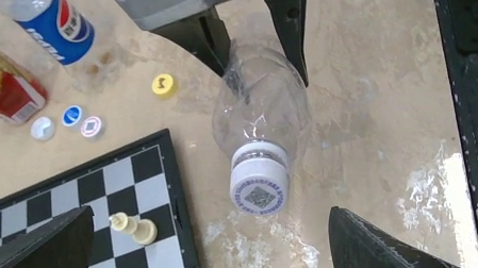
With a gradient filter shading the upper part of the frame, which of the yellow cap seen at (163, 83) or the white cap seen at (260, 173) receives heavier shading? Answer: The yellow cap
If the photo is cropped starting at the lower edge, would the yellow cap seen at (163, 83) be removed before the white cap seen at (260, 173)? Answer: No
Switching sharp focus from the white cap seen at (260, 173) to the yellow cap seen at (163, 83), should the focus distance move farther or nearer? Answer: Farther
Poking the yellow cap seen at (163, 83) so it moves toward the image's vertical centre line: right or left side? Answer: Left
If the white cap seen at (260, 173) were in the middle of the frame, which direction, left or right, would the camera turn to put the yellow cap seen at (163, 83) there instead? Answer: Left
